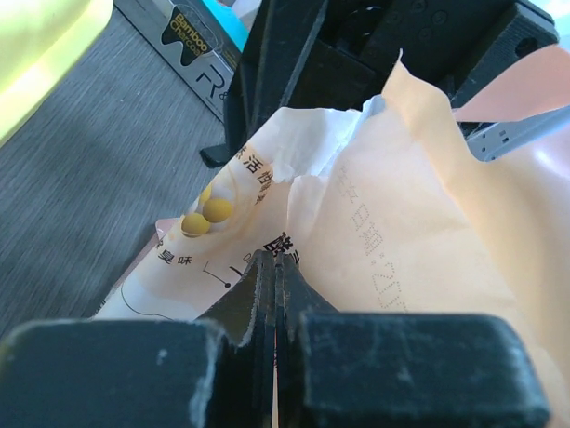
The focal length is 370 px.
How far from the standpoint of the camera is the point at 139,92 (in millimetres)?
324

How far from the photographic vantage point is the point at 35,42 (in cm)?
16.8

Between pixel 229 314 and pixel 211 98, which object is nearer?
pixel 229 314

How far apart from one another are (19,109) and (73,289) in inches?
4.59

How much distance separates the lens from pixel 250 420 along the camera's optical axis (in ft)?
0.21

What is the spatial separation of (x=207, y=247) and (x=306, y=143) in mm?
55

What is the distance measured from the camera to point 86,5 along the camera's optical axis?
20.9 cm

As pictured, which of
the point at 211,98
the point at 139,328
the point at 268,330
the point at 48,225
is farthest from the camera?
the point at 211,98

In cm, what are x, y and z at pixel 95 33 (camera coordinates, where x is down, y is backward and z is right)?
(-10.6, -21.3, -11.2)

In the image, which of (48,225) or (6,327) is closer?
(6,327)

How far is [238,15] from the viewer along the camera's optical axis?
0.42m

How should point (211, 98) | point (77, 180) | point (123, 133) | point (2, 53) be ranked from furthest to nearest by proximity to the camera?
point (211, 98) → point (123, 133) → point (77, 180) → point (2, 53)

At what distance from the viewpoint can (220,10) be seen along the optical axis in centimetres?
37.8

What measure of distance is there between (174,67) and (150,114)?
70mm

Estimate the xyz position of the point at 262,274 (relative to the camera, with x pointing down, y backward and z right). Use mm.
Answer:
(19, -111, -7)

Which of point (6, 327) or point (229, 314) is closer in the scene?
point (229, 314)

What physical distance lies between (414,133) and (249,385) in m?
0.10

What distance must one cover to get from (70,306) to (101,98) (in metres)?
0.17

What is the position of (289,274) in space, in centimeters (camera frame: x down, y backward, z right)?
(1.8, -11.1, 0.1)

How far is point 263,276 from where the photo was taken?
111 millimetres

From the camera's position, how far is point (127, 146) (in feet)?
0.97

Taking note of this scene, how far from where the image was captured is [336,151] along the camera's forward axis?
13.4 cm

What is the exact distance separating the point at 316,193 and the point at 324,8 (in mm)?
69
